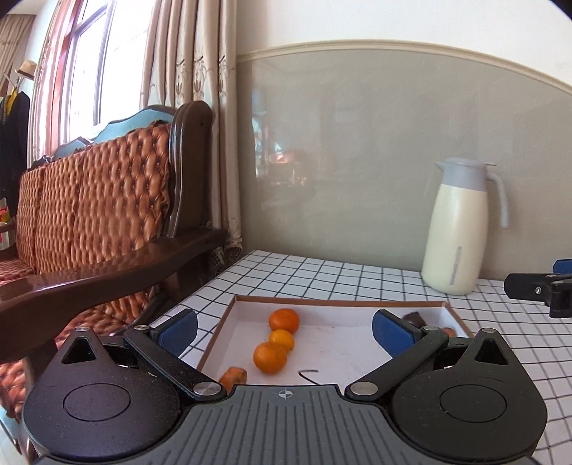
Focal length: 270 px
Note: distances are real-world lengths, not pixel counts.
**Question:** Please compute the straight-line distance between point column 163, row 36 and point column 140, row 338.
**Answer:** 90 cm.

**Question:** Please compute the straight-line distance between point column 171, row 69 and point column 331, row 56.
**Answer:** 46 cm.

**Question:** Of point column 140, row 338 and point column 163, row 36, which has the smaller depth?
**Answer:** Point column 140, row 338.

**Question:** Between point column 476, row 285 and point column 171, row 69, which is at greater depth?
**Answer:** Point column 171, row 69.

